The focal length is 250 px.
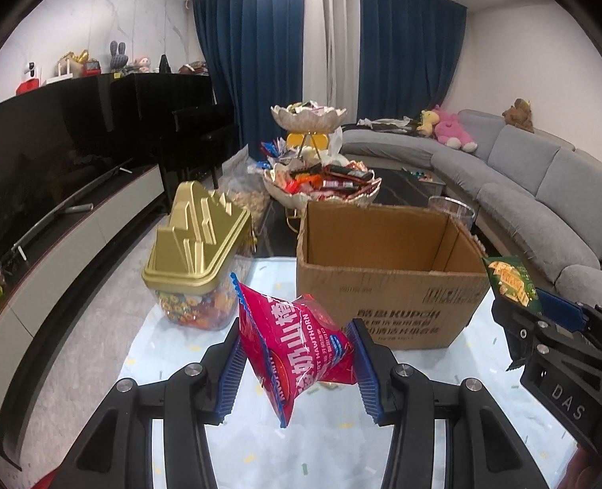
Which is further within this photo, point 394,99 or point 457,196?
point 394,99

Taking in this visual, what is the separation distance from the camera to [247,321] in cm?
8.1

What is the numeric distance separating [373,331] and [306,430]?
0.468 ft

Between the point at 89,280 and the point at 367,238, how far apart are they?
1.271m

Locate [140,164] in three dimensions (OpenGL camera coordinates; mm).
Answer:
(-1152, 605, -1432)

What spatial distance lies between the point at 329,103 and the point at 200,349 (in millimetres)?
2510

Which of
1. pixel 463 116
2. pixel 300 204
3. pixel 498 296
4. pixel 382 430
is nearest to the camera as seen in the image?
pixel 498 296

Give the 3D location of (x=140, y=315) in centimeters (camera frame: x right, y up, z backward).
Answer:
(-67.0, -28.4, -83.2)

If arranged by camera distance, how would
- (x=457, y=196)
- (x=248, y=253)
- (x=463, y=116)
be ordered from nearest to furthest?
(x=248, y=253)
(x=457, y=196)
(x=463, y=116)

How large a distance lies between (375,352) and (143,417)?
8.5 centimetres

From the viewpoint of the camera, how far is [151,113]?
138.0cm

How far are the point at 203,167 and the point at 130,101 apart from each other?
0.873m

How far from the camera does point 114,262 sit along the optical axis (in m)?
1.081

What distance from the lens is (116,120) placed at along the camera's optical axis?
1.138m

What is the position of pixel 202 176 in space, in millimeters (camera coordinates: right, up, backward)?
(-902, 640, -2082)

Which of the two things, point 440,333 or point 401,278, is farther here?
point 440,333

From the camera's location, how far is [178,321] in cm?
33.0

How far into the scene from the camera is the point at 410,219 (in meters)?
0.338

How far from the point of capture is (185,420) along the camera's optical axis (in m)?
0.046

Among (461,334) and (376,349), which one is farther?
(461,334)

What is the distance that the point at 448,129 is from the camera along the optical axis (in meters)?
1.828

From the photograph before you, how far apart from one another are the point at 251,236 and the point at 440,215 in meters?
0.326

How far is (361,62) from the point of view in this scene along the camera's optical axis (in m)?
1.965
